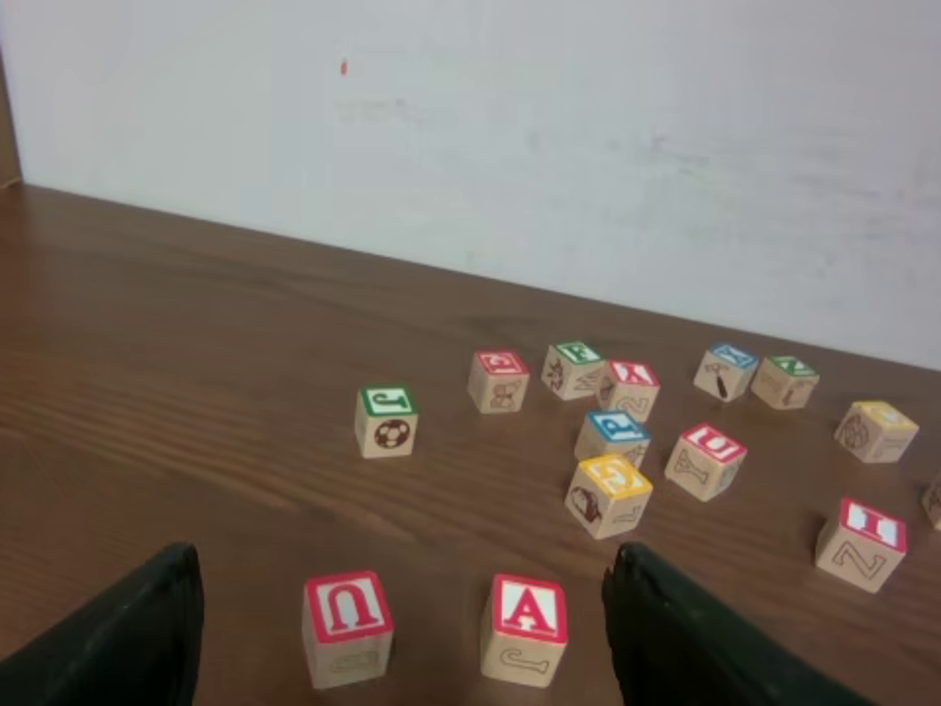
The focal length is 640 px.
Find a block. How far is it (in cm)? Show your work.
Position in the image: (859, 548)
Opposite edges: (846, 579), (877, 511)
Size in the image = √((877 - 846)² + (579 - 511)²) = 75 px
True size ≈ 4.0 cm
Depth = focal length · true size / size in the image = 640 · 4.0 / 75 = 34.1 cm
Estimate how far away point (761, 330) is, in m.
0.595
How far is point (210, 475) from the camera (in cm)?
34.7
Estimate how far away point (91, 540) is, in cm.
30.0
